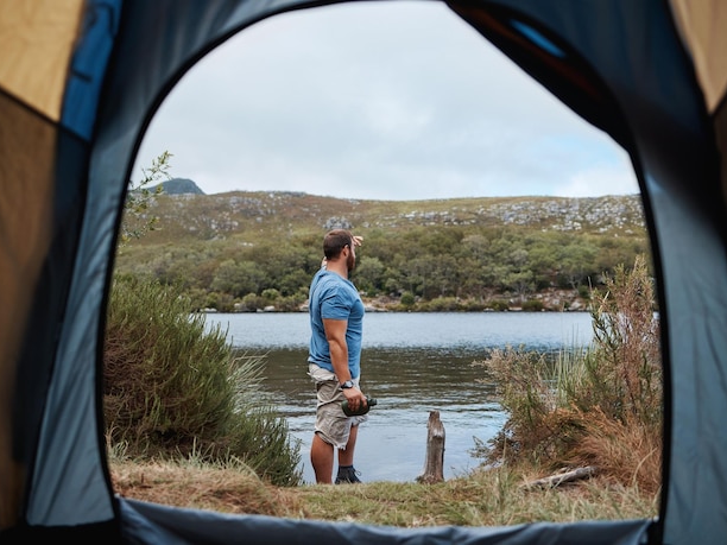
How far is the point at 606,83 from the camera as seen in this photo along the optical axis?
2.12 m

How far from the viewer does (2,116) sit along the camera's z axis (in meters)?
2.16

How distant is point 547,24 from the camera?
84.4 inches

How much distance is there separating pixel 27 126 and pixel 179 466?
2.22 metres

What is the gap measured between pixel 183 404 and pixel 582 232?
59051 mm

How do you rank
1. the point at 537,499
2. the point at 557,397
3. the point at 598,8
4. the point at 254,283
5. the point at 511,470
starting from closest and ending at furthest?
the point at 598,8 → the point at 537,499 → the point at 511,470 → the point at 557,397 → the point at 254,283

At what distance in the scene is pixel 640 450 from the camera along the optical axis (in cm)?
443

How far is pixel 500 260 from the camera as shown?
48.2 meters

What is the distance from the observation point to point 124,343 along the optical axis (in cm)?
524

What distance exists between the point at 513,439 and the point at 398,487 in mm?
2079

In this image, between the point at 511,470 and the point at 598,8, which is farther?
the point at 511,470

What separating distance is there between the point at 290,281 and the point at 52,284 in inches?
1425

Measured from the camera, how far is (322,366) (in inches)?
175

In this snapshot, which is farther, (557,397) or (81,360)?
(557,397)

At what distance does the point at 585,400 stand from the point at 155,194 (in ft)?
12.0

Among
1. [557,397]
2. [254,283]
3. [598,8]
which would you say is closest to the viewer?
[598,8]

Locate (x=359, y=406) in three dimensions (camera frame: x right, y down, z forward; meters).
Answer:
(-0.02, 0.78, 4.33)

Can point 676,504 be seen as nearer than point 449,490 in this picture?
Yes

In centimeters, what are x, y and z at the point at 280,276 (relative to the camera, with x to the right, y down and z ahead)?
(-420, 18, 3808)

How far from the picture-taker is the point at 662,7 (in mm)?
2118

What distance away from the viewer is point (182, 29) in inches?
90.7

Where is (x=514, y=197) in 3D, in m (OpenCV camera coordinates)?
(16.08, -7.94, 79.55)

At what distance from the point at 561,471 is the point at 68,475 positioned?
3.32m
